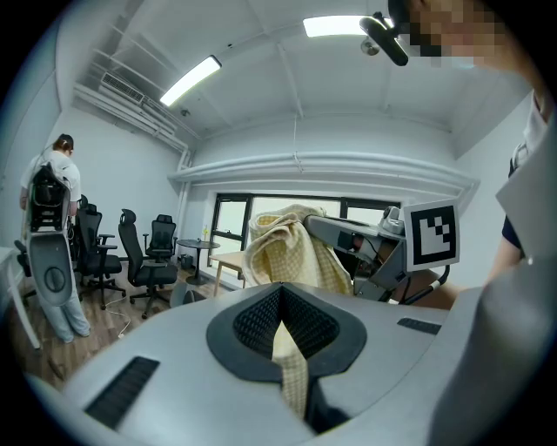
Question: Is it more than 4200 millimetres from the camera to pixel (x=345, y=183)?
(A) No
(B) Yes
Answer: (A)

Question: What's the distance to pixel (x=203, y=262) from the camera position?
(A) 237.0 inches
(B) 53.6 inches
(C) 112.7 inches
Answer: (C)

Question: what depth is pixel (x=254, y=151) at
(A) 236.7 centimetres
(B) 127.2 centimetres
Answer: (A)

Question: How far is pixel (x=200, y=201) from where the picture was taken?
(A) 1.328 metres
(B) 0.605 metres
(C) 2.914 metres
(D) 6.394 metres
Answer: (C)

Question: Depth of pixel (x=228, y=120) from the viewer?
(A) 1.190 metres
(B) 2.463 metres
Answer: (B)

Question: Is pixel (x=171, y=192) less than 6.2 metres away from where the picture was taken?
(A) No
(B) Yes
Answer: (B)

